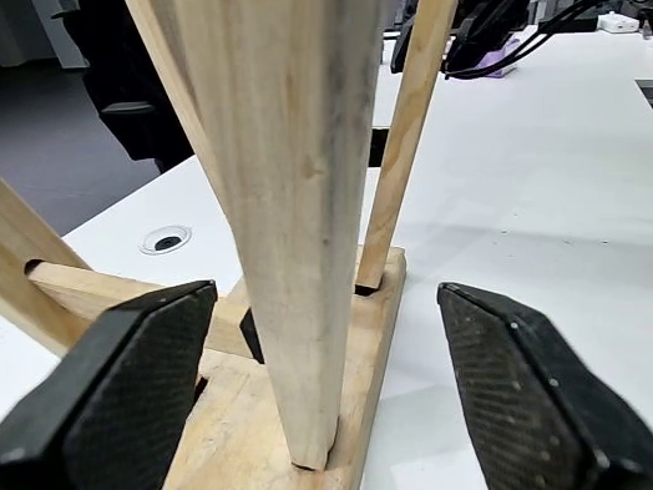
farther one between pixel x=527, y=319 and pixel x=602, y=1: Pixel x=602, y=1
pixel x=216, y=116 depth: 6.9 cm
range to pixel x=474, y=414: 7.9 cm
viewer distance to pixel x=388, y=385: 25.9 cm
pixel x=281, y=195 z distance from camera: 7.5 cm
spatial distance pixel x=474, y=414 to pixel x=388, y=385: 19.1 cm
